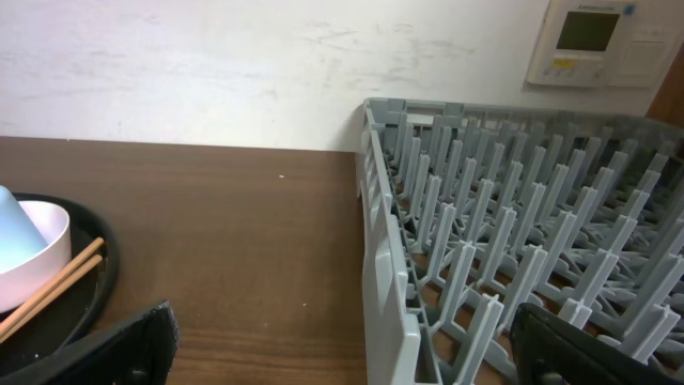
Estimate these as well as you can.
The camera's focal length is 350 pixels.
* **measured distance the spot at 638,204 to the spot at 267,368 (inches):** 18.1
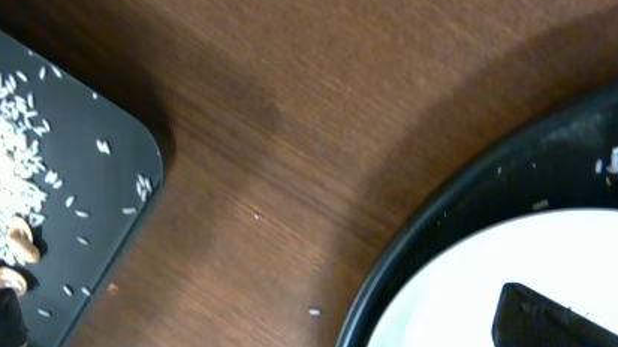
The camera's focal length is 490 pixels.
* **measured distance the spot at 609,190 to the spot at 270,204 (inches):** 6.0
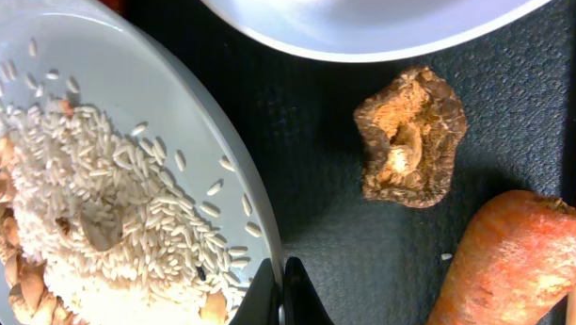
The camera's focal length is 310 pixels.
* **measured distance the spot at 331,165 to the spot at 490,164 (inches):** 2.3
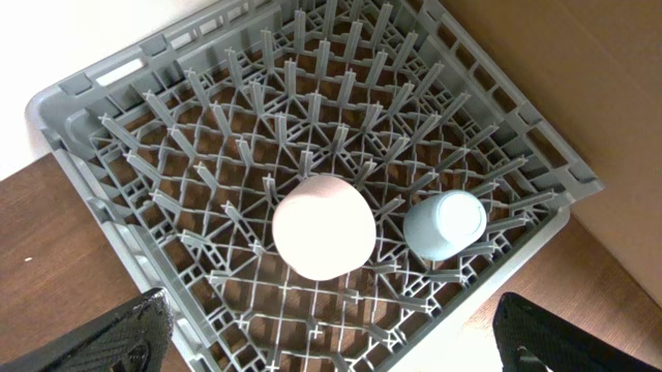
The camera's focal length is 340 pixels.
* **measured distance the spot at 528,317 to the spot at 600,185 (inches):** 16.9
